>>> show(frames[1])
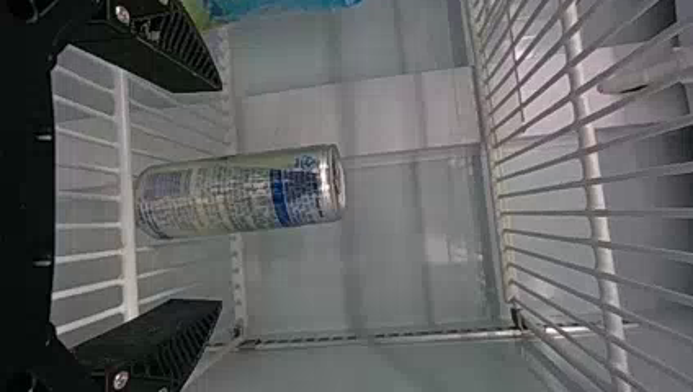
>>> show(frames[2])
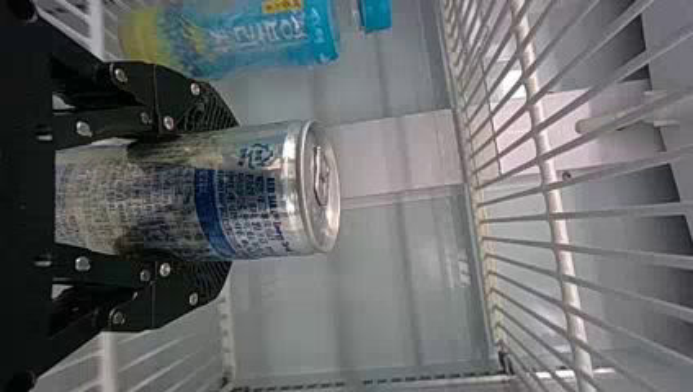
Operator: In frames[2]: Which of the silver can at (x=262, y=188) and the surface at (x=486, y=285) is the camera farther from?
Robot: The surface at (x=486, y=285)
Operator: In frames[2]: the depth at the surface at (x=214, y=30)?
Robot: 10.2 in
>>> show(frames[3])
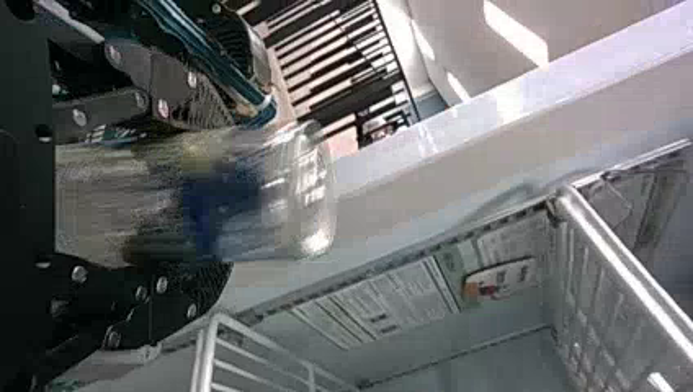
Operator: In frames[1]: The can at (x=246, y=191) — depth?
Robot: 8.6 in
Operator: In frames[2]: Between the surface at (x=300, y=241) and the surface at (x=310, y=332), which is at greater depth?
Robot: The surface at (x=310, y=332)
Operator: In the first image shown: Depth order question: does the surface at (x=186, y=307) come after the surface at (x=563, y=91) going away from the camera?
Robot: No
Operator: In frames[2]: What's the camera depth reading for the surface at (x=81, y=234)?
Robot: 5.4 in
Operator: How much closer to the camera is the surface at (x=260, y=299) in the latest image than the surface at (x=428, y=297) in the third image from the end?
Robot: 3.0 in
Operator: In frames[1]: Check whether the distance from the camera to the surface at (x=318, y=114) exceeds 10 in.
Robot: Yes
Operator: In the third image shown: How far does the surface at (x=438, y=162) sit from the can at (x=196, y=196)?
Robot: 6.0 in
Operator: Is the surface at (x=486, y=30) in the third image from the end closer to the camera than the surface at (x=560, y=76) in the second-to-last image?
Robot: No
